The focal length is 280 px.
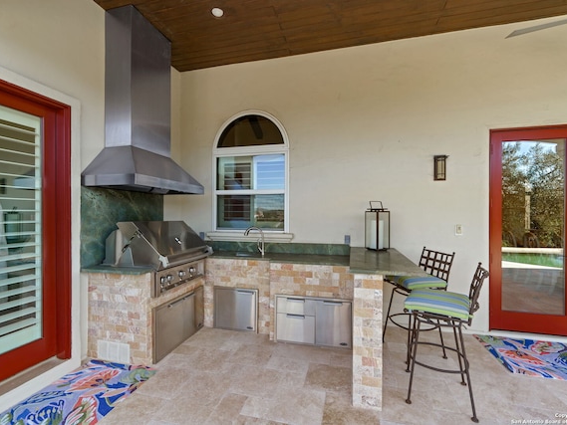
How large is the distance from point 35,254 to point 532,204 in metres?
4.93

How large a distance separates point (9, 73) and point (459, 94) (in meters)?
4.22

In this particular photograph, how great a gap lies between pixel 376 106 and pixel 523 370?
9.94 ft

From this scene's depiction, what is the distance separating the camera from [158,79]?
319 cm

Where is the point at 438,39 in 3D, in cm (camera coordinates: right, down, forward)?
(182, -203, 330)

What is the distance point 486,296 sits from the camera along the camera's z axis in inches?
126

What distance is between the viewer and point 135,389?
2172 millimetres

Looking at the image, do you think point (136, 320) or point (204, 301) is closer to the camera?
point (136, 320)

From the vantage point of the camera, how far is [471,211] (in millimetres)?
3224

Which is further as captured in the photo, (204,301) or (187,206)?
(187,206)

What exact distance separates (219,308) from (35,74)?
281 centimetres

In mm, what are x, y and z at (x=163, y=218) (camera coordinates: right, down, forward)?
(-1652, 83, 3803)

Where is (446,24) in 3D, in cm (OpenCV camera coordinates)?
(180, -208, 311)

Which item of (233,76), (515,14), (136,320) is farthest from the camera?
(233,76)

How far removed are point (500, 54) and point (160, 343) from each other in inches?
186

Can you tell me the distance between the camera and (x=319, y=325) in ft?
9.74

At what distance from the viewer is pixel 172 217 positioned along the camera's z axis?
12.9 feet

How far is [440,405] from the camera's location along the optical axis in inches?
80.1

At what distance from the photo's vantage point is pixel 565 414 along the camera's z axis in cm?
195

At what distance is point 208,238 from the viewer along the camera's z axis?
3.96 meters

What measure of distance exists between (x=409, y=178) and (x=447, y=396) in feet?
7.24

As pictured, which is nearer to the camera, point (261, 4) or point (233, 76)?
point (261, 4)

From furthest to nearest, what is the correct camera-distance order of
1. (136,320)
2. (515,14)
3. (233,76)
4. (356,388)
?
(233,76)
(515,14)
(136,320)
(356,388)
